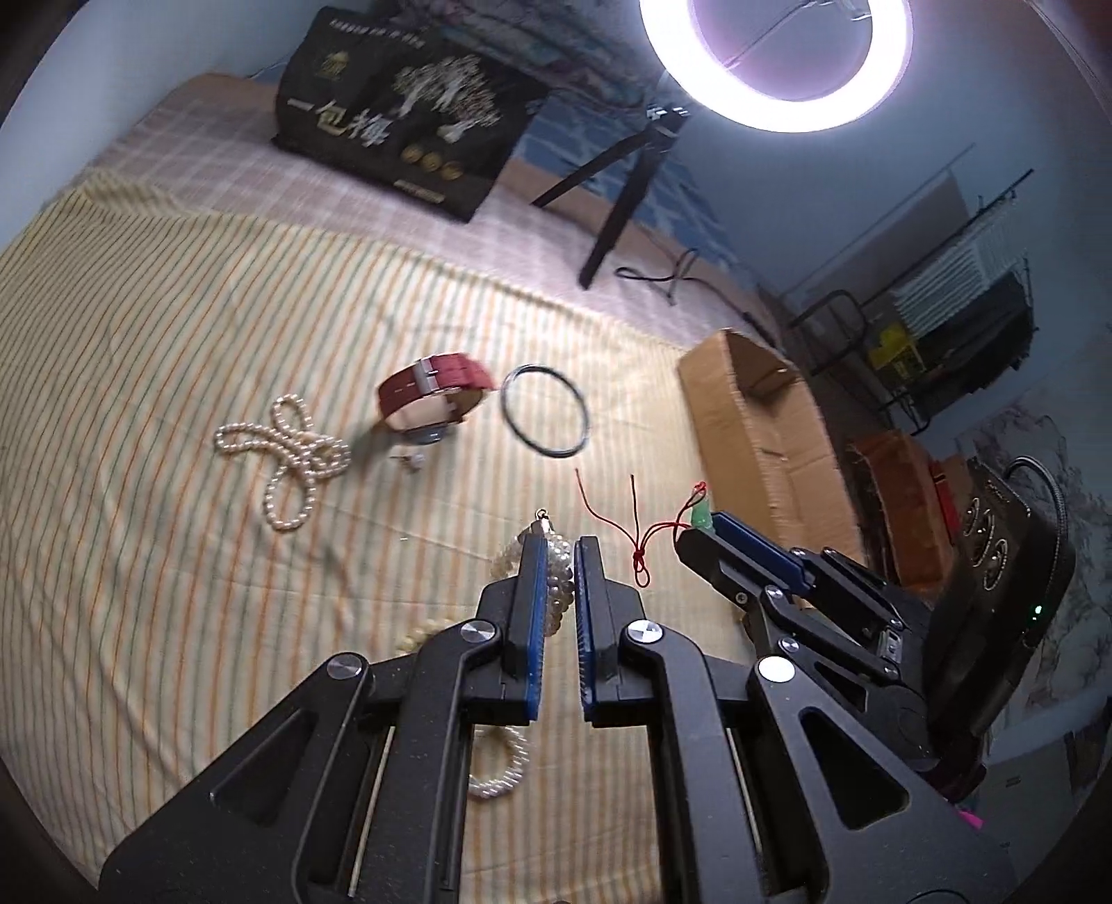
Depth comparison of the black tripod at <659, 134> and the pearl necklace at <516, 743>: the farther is the black tripod.
